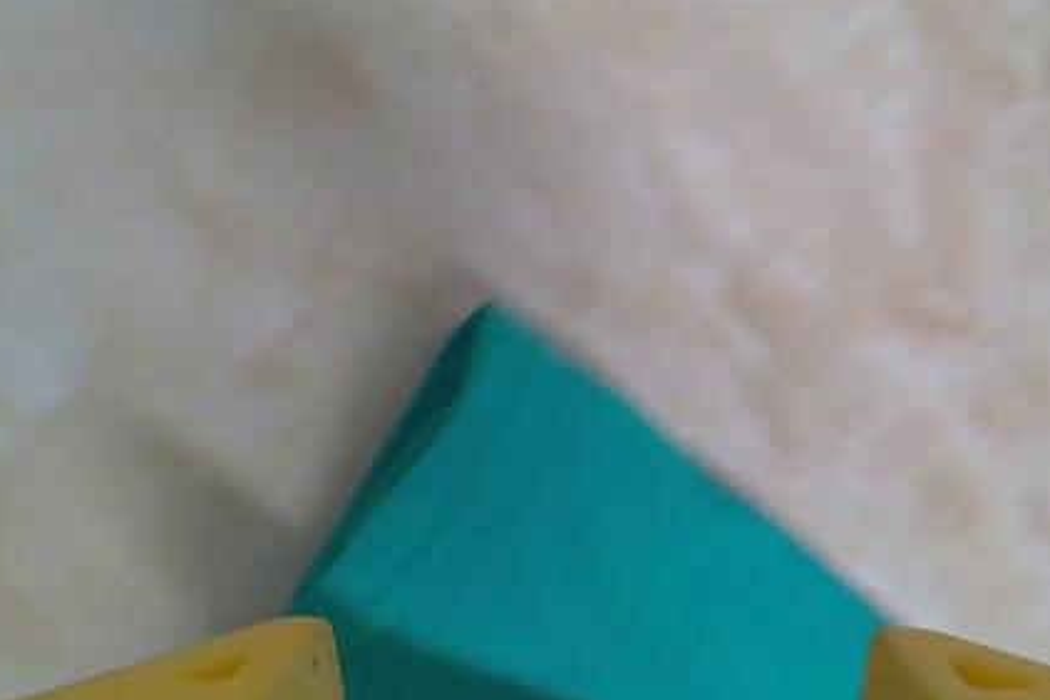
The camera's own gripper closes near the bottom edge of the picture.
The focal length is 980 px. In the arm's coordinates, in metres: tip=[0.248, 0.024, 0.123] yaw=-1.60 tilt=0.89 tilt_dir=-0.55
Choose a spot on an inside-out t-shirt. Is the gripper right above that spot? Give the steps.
Inside-out t-shirt: pixel (562, 582)
Spot straight below the gripper: (280, 634)
Gap right in the image ~ 0.060 m
Gap up in the image ~ 0.012 m
Image right, in the arm's axes = (cos(yaw), sin(yaw)) = (cos(-1.60), sin(-1.60)) = (-0.029, -1.000)
Image up, in the arm's axes = (-sin(yaw), cos(yaw)) = (1.000, -0.029)
Move = gap right * image right + gap up * image up = 0.060 * (-0.029, -1.000) + 0.012 * (1.000, -0.029) = (0.010, -0.060) m
Target = tip + move = (0.248, 0.024) + (0.010, -0.060) = (0.258, -0.036) m
Length of the move = sqrt(0.010**2 + (-0.060)**2) = 0.061 m
Lined up (within 0.02 m)? 0.061 >= 0.02, so no
